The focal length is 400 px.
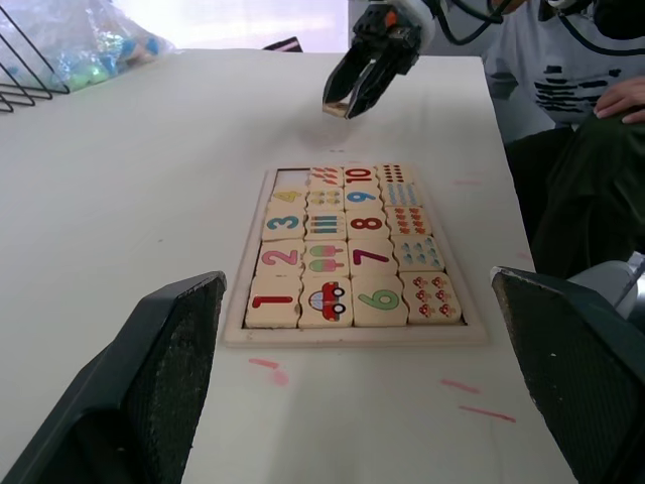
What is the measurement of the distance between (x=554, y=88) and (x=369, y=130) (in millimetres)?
682

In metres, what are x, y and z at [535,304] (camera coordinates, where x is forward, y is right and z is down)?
(0.084, 0.045, 0.014)

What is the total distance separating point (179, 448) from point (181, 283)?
3.1 cm

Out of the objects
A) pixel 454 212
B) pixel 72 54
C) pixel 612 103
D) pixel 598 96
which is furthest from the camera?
pixel 598 96

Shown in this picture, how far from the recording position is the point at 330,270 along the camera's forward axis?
0.779ft

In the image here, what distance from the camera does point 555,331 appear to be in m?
0.076

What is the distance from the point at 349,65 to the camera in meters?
0.395

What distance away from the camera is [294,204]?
0.297m

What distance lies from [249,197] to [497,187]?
201 mm

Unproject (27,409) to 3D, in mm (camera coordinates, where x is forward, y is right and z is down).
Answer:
(171, -128, 74)

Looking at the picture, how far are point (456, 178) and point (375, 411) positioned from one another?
227mm

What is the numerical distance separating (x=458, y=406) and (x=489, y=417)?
0.013 meters

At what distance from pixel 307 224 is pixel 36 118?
418 mm

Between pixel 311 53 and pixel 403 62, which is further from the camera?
pixel 311 53

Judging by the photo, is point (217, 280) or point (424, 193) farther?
point (424, 193)

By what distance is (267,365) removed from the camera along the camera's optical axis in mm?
190

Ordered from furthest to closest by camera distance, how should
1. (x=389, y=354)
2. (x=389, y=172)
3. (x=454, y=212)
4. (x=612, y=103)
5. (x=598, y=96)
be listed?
(x=598, y=96) > (x=612, y=103) > (x=389, y=172) > (x=454, y=212) > (x=389, y=354)

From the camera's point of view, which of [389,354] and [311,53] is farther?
[311,53]

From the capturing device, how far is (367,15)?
1.223 ft

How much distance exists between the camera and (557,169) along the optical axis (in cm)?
82.9

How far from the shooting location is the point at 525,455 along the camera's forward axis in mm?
152

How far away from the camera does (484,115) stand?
458 mm

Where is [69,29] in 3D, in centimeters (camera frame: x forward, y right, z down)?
(59.9, -38.4, -31.5)
